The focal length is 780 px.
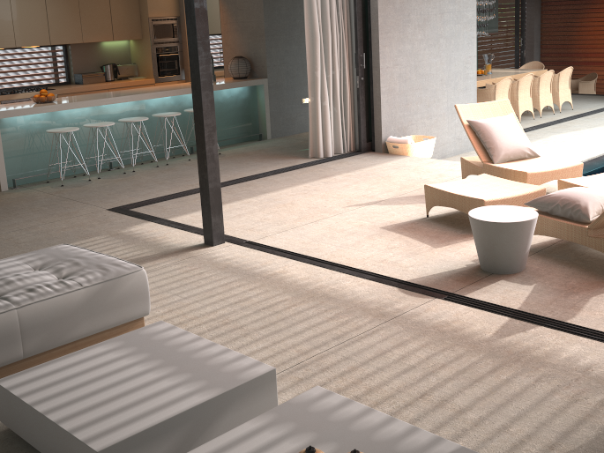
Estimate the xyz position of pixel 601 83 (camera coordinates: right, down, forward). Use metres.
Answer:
(8.09, -3.86, 20.74)

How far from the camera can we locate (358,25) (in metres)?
9.69

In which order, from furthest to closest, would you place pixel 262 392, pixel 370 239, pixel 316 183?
pixel 316 183 > pixel 370 239 > pixel 262 392

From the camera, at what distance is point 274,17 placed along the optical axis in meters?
11.3

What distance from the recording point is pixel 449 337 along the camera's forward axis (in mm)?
4354

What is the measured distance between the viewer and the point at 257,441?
2.95m

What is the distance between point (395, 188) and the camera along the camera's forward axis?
318 inches

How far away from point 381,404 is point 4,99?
8.77m

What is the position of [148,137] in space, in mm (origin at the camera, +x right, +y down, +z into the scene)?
(-1922, -1113, 9750)

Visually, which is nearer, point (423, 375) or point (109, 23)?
point (423, 375)

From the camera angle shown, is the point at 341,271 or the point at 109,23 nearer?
the point at 341,271

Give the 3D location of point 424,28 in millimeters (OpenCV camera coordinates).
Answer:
(1645, -2656, 10310)

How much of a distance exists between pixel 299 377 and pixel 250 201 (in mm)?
4028

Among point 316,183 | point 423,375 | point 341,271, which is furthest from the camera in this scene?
point 316,183

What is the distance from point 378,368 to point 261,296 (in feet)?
4.33

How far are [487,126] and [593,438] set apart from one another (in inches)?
194

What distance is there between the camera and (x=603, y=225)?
5.33 metres

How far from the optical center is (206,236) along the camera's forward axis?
6.35 meters

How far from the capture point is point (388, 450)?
284 centimetres

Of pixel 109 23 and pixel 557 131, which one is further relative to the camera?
pixel 557 131

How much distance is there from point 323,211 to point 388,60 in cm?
340

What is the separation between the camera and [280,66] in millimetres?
11501

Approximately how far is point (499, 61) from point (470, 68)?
26.3ft
